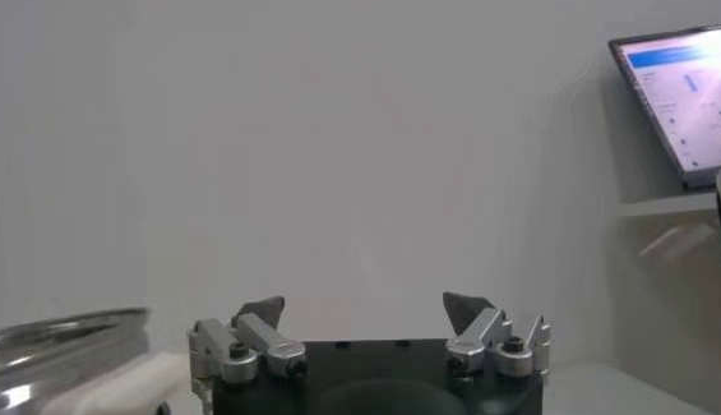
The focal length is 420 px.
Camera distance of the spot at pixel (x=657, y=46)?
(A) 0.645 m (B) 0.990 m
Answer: A
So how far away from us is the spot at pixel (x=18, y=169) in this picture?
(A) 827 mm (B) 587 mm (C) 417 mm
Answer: B
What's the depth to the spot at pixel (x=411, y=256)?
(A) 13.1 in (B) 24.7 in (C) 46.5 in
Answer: B
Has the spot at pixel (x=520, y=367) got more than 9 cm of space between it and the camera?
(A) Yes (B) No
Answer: A
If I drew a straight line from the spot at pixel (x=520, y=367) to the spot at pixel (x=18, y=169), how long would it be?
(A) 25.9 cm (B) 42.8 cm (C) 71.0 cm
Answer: C
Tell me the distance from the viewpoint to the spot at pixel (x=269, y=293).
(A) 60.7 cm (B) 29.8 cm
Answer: A
